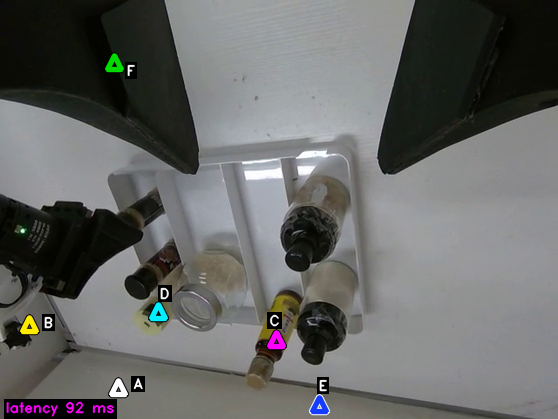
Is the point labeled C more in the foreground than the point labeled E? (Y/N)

Y

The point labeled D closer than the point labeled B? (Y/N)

Y

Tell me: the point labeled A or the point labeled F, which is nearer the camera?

the point labeled F

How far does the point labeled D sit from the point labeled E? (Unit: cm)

32.7 centimeters

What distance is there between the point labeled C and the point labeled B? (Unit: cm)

67.3 centimeters

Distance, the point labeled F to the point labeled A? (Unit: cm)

80.6 centimeters

